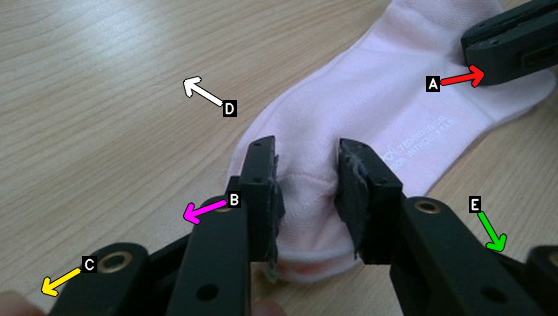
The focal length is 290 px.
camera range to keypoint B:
0.103 m
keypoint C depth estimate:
0.086 m
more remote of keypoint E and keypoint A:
keypoint A
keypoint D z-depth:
0.134 m
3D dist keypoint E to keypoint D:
0.152 m
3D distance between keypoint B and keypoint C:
0.046 m
